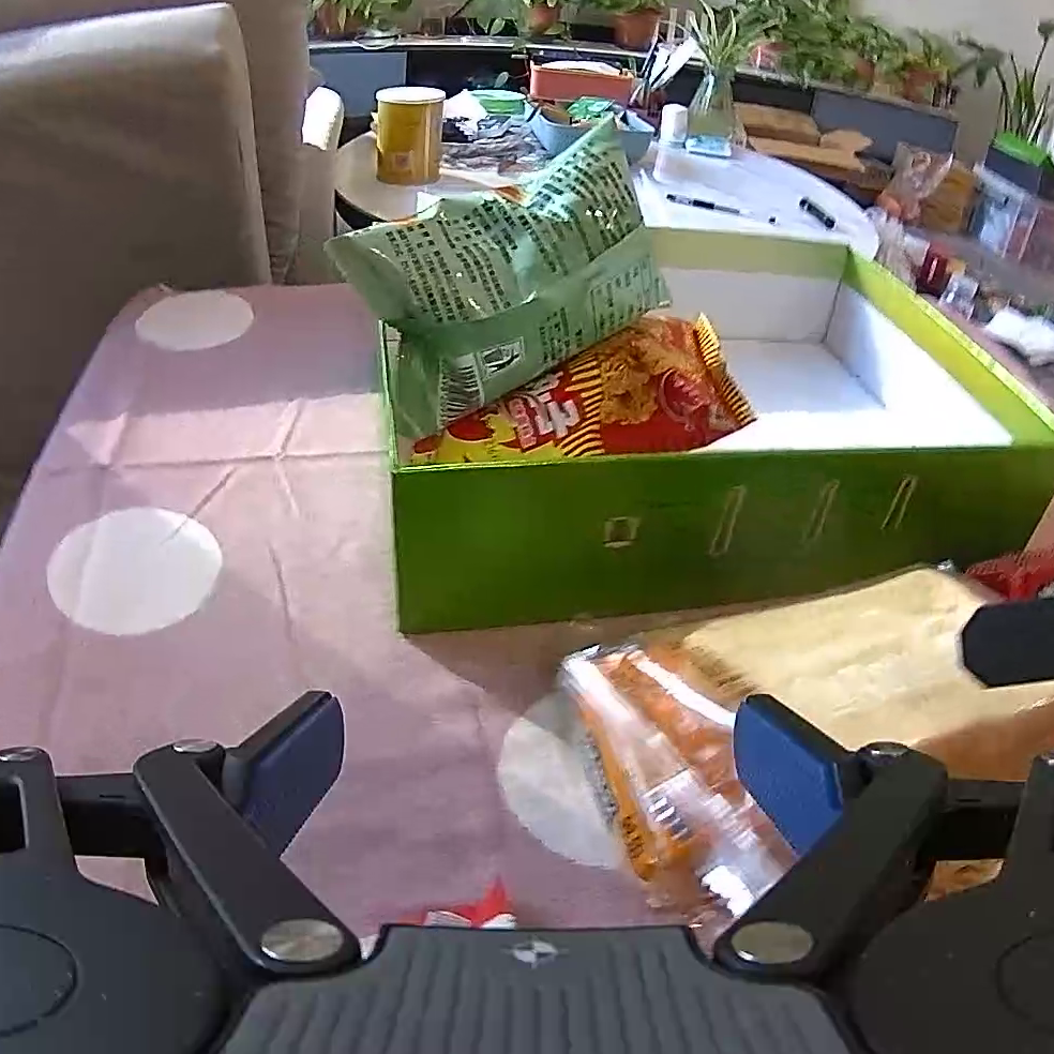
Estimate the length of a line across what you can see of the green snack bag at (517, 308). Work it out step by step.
Actual span ≈ 7.4 cm
Opposite edges: (470, 195), (545, 372)
Span in the image = √((545 - 470)² + (372 - 195)²) = 192 px
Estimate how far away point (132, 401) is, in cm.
35.8
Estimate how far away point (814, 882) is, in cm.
6.9
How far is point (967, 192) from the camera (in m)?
2.378
